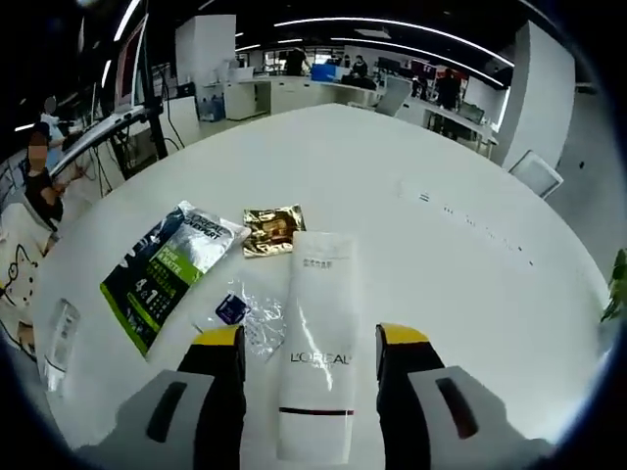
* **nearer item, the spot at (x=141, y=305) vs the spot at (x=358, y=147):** spot at (x=141, y=305)
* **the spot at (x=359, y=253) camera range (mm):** 194
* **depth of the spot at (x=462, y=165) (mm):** 403
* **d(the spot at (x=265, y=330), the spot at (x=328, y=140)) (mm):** 389
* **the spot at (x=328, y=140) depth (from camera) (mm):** 406
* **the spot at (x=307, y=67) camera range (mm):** 3340
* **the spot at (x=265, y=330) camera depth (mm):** 137
